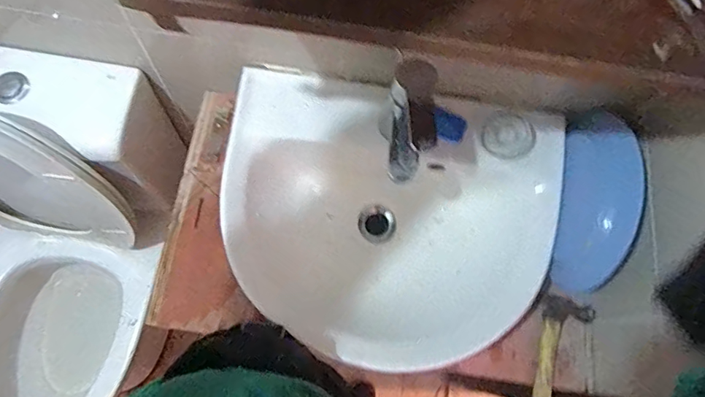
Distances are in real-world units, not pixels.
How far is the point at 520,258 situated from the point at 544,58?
1.265 feet

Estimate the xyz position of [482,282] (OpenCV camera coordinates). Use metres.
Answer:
(0.189, 0.121, 0.699)

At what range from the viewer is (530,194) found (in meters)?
0.704

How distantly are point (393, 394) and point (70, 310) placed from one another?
2.841 feet

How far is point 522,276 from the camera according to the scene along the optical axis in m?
0.668

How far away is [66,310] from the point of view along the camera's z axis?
1075mm

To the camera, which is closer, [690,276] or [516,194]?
[690,276]

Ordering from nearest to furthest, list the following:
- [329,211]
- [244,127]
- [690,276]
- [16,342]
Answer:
[690,276], [244,127], [329,211], [16,342]

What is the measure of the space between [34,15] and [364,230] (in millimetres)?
670

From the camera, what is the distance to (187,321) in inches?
26.37

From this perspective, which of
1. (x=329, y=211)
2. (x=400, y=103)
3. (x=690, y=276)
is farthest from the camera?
(x=329, y=211)

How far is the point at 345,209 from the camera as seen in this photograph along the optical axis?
31.37 inches

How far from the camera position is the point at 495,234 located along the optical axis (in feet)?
2.367

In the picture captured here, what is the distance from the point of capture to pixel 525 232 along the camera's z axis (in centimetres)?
69.4

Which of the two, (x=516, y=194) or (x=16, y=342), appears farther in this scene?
(x=16, y=342)

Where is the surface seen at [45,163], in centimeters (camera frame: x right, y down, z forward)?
(-46.3, -5.4, 69.0)

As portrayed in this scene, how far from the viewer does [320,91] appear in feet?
2.305

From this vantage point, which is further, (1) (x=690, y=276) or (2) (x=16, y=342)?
(2) (x=16, y=342)

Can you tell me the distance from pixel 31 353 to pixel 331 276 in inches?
30.40

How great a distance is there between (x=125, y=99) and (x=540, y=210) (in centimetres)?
65.9

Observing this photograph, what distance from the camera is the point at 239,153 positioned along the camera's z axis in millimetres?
674

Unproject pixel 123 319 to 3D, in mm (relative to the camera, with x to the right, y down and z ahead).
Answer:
(-466, 245, 948)

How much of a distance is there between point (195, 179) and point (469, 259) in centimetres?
44.5
